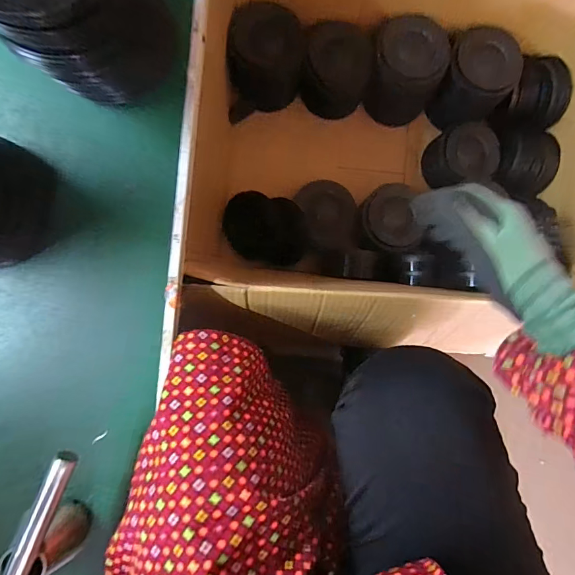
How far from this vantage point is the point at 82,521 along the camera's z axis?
0.410 metres

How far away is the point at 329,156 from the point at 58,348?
0.605 metres

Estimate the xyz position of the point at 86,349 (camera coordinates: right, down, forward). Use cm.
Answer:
(-19.8, 6.0, 41.4)

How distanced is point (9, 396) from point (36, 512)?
12.0cm

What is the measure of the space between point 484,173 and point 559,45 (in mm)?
236

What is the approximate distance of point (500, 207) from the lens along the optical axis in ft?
1.013

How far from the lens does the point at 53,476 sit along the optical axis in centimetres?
34.7

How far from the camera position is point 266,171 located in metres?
0.801

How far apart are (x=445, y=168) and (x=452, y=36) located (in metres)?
0.216

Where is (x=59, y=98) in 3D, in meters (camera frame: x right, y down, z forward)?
(-0.228, -0.191, 0.407)

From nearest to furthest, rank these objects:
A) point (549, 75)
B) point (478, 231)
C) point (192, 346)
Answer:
point (478, 231), point (192, 346), point (549, 75)

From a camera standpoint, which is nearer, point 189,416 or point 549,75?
point 189,416

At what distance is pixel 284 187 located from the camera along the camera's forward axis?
0.817 m

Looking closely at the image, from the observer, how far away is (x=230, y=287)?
0.439 metres

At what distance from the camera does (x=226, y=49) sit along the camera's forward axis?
2.138 ft

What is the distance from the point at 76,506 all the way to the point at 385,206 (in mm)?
585

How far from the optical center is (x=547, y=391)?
0.281m

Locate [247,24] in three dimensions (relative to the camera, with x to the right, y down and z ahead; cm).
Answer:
(-6.4, -42.8, 63.1)

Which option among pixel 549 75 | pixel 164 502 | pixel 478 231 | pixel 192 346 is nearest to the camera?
pixel 478 231

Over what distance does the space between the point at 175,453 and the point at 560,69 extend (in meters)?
0.815

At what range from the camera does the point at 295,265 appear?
745 mm

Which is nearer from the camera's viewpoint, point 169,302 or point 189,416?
point 189,416

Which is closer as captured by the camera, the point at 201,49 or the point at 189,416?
the point at 189,416
